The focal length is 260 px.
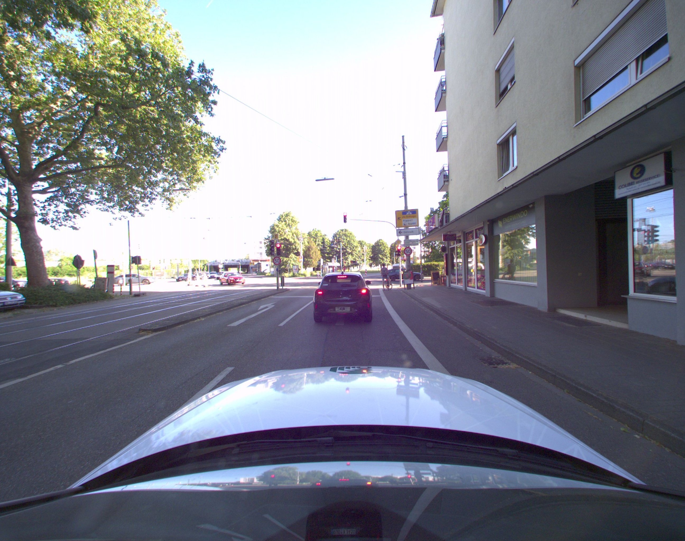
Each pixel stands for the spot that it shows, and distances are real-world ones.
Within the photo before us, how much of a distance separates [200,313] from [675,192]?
1117 cm

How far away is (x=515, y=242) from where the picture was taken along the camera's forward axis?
9966mm

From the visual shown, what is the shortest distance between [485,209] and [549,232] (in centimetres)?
207

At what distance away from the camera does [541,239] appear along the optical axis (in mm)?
7230

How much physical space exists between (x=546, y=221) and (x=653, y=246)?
2.68 metres

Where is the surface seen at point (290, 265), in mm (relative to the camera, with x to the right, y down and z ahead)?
(-13391, -875, 60040)

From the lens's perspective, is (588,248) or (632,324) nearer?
(632,324)

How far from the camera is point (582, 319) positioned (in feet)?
19.4

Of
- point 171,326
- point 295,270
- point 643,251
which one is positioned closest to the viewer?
point 643,251

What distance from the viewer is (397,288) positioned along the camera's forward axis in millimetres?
19770

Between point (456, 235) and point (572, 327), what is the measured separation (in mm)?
10497

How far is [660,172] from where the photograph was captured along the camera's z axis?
4.19m

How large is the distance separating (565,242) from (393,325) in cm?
522

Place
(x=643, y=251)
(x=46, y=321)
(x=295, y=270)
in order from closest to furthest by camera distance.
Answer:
(x=643, y=251) → (x=46, y=321) → (x=295, y=270)

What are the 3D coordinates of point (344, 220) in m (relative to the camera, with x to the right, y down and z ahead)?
(-0.24, -3.84, 20.75)

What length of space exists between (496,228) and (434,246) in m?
32.7

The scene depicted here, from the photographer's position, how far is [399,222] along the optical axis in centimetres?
1758

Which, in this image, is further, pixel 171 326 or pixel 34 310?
pixel 34 310

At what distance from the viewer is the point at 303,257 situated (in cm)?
5530

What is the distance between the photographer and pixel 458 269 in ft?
49.8

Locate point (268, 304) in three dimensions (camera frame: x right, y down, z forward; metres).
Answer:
(-3.49, 1.55, 11.41)

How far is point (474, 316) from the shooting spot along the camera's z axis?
23.1 ft

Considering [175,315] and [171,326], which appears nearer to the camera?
[171,326]
